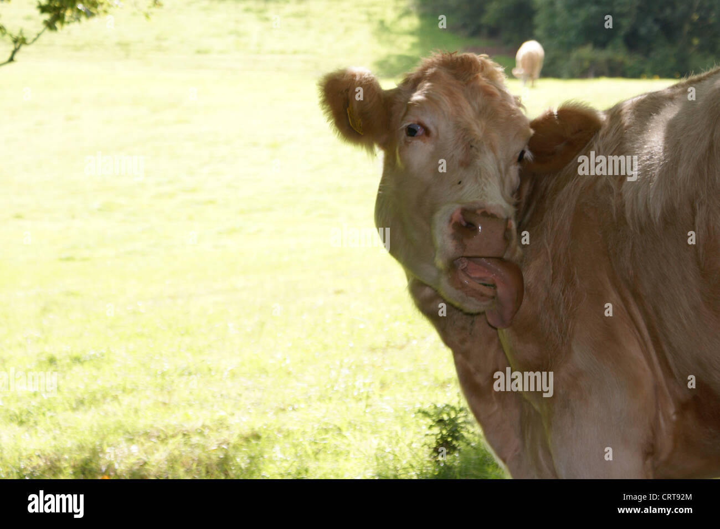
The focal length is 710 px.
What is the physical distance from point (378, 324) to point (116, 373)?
9.90 feet

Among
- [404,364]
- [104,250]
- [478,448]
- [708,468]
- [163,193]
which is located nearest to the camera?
[708,468]

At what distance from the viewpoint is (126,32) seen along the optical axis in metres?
44.9

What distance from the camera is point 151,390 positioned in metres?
6.69

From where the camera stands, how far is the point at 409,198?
353 cm

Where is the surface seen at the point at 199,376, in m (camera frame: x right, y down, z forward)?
(-1.61, 1.12, 7.08)

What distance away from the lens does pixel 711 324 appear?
2.73 m

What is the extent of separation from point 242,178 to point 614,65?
85.6 feet

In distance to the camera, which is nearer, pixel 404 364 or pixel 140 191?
pixel 404 364

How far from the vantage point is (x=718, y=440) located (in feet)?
9.64

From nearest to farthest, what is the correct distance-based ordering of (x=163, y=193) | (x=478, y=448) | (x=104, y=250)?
1. (x=478, y=448)
2. (x=104, y=250)
3. (x=163, y=193)

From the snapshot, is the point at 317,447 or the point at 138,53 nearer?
the point at 317,447

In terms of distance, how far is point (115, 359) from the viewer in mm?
7598

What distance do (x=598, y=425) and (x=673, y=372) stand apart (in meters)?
0.39

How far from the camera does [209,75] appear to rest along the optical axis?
3812 centimetres

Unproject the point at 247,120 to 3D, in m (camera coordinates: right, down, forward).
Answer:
(-4.86, -6.24, 30.69)

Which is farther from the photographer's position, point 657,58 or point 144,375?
point 657,58

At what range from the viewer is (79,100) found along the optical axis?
3244 cm

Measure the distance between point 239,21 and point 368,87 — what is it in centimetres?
4731

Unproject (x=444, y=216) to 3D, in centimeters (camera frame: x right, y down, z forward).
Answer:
(39, -22, 324)

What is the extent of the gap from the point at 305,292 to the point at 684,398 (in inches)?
347

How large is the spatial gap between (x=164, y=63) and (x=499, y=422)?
1588 inches

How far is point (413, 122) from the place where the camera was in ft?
11.5
